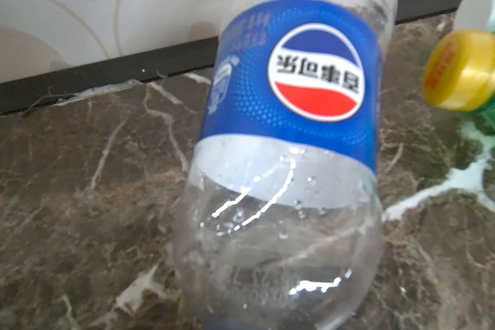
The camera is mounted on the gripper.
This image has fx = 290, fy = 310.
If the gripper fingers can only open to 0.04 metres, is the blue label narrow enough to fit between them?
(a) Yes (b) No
(b)
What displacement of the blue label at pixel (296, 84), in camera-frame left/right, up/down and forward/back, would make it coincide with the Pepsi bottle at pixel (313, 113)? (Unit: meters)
0.004 metres to the right, 0.008 metres down and 0.002 metres back
